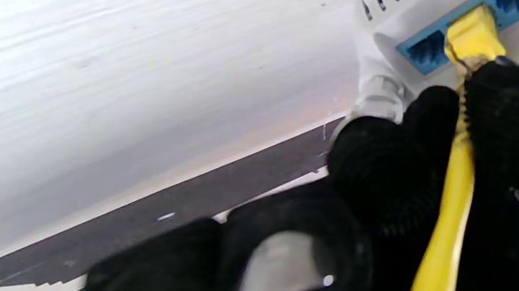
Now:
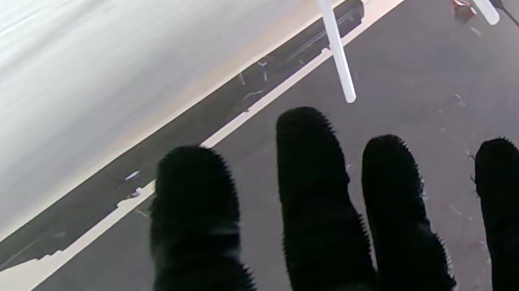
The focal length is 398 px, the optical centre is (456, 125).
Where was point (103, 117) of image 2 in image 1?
[124, 164]
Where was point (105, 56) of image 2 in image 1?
[101, 113]
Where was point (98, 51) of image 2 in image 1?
[85, 108]
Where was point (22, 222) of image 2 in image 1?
[33, 241]
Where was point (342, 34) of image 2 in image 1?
hidden
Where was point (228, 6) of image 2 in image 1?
[310, 63]
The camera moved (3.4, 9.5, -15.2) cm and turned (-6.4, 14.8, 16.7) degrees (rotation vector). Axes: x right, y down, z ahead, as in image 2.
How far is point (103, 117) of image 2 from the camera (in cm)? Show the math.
In image 1: (124, 164)
Lens distortion: small
Without the rotation = (124, 164) rotated by (6.4, -14.8, -16.7) degrees = (-61, 263)
Disparity in x = -61 - 103 = -164 px
Pixels from centre = -61 - 456 = -517 px
Depth = (focal length * move right - pixels from centre * move ahead) / disparity = (398 * 3.4 - (-517) * (-15.2)) / (-164) = (1353.2 - 7858.4) / (-164) = -6505.2 / (-164) = 39.7 cm
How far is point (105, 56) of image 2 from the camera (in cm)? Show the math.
In image 1: (101, 113)
Lens distortion: too large to triangulate
Depth by eye: about 32.0 cm
